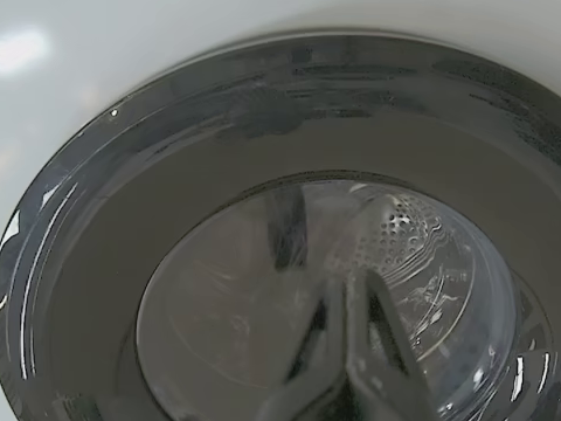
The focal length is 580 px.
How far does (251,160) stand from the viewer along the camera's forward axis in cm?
34.4

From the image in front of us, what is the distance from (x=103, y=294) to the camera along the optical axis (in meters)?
0.403

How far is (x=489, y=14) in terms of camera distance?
0.330m

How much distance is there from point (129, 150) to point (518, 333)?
0.318 meters

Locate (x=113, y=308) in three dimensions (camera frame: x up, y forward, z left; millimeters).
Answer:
(-68, 413, 114)

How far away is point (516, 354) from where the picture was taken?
0.444m

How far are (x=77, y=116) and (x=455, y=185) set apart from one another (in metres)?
0.243

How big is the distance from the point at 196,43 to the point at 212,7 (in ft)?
0.078

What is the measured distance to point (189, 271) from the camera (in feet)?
1.424

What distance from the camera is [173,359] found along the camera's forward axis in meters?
0.469

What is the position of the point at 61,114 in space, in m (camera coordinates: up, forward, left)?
(0.061, 0.374, 0.137)

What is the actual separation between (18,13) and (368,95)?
0.210 m

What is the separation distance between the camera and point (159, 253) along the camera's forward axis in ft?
1.282

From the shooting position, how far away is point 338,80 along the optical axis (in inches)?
12.23

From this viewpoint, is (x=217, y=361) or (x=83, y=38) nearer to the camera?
(x=83, y=38)

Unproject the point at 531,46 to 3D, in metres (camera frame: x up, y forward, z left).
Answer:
(0.101, 0.337, -0.155)

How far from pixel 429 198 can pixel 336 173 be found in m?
0.074

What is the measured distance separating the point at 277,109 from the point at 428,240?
0.186 m

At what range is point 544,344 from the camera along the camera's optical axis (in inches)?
16.81

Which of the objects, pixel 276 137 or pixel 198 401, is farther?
pixel 198 401
